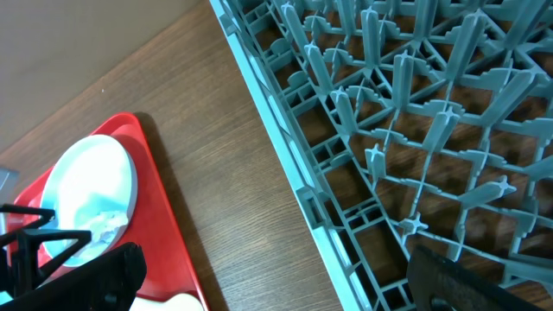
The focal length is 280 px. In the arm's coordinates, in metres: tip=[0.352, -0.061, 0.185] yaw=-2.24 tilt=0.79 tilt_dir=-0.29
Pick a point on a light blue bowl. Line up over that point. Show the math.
Light blue bowl: pixel (91, 187)
Going straight down, the gripper lands at: (324, 248)
Gap right in the image ≈ -0.359 m
Gap up in the image ≈ 0.075 m
Image right, in the arm's axes = (cos(yaw), sin(yaw)) = (cos(-2.24), sin(-2.24)) = (-0.620, -0.784)
Image up, in the arm's axes = (-sin(yaw), cos(yaw)) = (0.784, -0.620)
Move = gap right × image right + gap up × image up = -0.359 × (-0.620, -0.784) + 0.075 × (0.784, -0.620) = (0.281, 0.235) m
New position = tip + move = (0.352, -0.061) + (0.281, 0.235) = (0.633, 0.174) m
Length of the move = √(0.281² + 0.235²) = 0.366 m
Lined up before moving (within 0.02 m)? 0.366 ≥ 0.02, so no
